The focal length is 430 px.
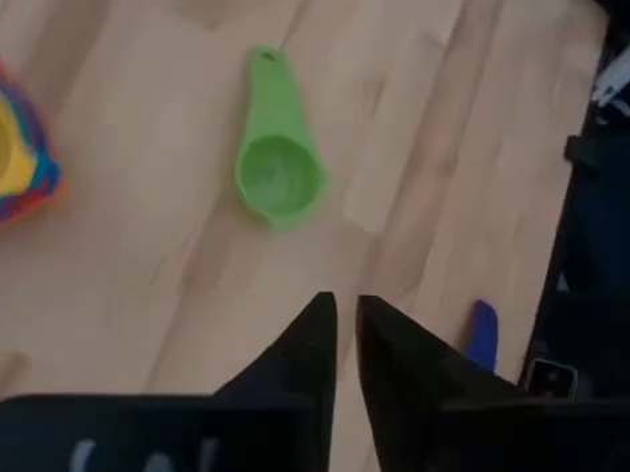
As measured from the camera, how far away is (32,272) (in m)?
0.256

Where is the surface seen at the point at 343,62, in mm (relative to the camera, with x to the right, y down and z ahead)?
(23, -140, 350)

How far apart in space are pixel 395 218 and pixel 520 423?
333mm

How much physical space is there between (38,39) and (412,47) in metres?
0.284

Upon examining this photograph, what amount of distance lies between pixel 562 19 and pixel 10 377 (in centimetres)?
59.0

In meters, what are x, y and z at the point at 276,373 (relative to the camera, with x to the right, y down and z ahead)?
(-0.006, 0.021, 0.065)

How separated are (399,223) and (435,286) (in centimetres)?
6.7

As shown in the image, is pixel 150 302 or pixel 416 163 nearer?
pixel 150 302

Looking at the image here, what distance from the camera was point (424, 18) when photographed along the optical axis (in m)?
0.387

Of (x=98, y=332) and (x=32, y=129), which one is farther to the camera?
(x=98, y=332)

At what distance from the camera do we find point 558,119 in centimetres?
46.1

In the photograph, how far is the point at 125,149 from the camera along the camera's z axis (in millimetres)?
280

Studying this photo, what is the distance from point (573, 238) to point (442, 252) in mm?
181

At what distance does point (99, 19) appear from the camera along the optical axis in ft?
0.905

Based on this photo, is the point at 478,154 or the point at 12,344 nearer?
the point at 12,344

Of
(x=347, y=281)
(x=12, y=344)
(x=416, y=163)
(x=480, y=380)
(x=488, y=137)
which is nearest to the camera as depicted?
(x=480, y=380)

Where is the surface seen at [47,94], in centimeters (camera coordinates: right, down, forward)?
(-16.3, -8.7, 26.2)

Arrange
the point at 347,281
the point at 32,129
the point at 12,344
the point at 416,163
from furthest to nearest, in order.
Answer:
the point at 416,163 → the point at 347,281 → the point at 12,344 → the point at 32,129

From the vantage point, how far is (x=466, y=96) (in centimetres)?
40.5

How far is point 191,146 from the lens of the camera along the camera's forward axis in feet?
0.978

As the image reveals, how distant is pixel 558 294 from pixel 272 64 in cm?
36.7

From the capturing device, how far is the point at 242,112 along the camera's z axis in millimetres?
314

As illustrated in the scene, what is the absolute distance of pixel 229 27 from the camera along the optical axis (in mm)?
311
